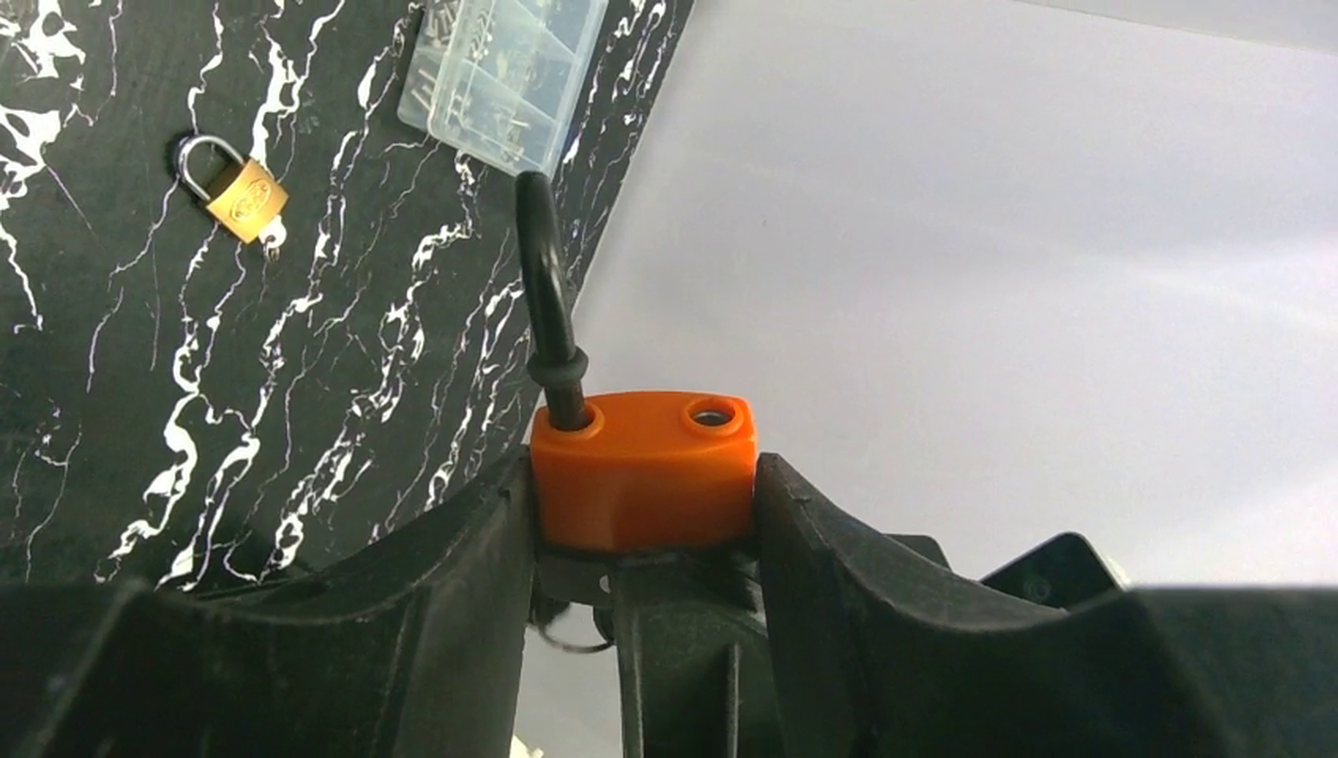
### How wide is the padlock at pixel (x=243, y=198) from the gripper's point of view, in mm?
About 32 mm

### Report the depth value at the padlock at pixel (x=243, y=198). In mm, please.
About 358 mm

